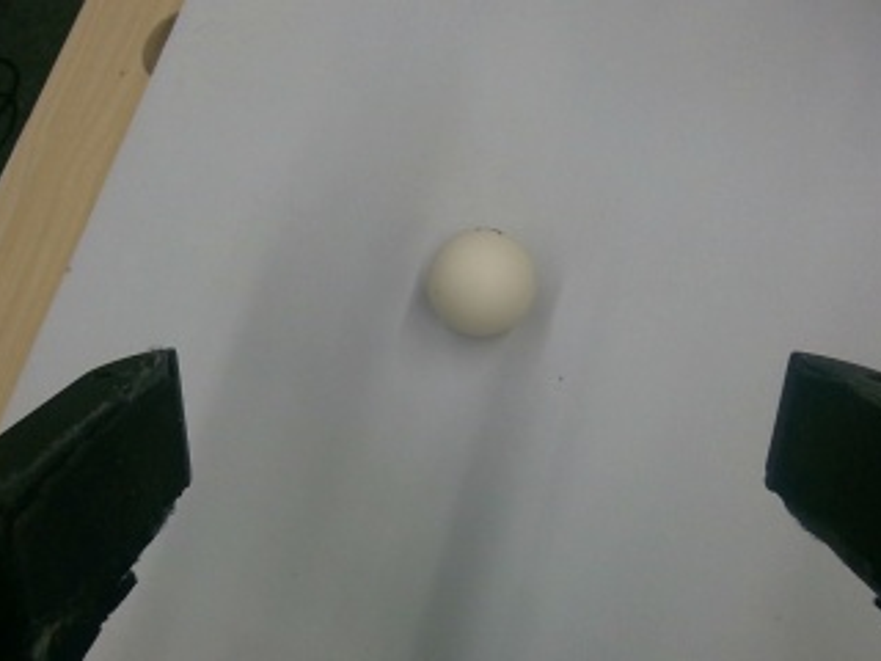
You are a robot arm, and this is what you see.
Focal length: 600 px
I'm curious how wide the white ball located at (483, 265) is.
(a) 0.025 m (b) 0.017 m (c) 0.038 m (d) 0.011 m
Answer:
(c)
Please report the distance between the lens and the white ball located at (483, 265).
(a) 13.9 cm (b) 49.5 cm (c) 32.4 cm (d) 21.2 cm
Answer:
(d)
